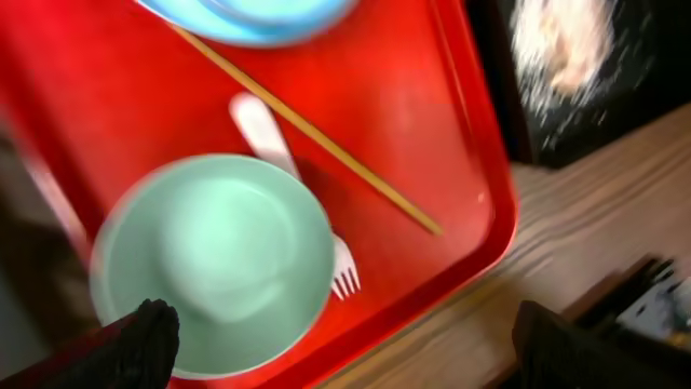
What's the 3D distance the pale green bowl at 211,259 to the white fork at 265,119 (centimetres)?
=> 9.6 cm
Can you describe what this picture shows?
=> A red tray on a wooden surface holds a pale green bowl, a white fork, a thin wooden stick and part of a blue dish, with a black tray-like object nearby.
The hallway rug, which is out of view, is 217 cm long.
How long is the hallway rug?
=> 217 cm
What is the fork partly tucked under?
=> The fork is partly under the pale green bowl.
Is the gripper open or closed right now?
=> The gripper is open.
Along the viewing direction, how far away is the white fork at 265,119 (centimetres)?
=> 22.5 cm
